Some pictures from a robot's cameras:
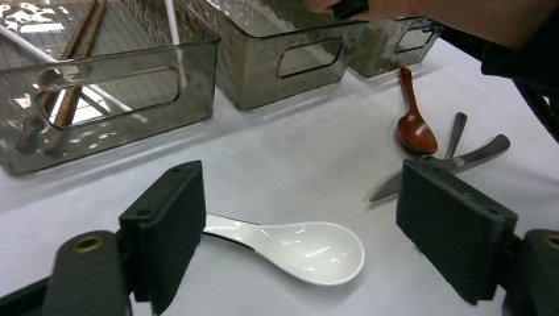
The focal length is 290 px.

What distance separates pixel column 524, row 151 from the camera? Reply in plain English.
33.5 cm, roughly.
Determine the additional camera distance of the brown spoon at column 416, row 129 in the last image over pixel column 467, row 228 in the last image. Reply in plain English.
By about 21.8 cm.
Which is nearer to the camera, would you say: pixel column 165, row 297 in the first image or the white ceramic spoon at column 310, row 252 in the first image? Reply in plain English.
Pixel column 165, row 297 in the first image is in front.
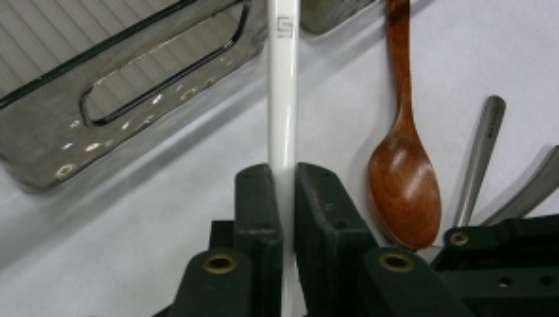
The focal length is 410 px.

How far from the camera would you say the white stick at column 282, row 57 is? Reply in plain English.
That's 9.6 cm.
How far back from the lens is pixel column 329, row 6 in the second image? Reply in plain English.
Close to 23.7 cm.
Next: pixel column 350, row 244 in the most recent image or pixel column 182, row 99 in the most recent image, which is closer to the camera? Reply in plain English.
Pixel column 350, row 244 in the most recent image is nearer the lens.
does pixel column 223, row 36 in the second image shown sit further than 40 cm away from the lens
no
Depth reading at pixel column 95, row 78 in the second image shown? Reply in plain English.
It's about 13.6 cm away.
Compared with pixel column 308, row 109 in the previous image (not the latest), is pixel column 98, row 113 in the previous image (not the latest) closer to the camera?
yes
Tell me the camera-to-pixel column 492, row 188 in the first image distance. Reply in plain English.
That's 28.0 cm.
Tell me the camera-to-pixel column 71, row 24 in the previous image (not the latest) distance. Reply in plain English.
The camera is 30.9 cm from pixel column 71, row 24 in the previous image (not the latest).
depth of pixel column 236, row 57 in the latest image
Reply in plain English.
I'd estimate 21.5 cm.
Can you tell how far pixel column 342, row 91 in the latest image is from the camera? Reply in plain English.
It's roughly 24.9 cm from the lens.
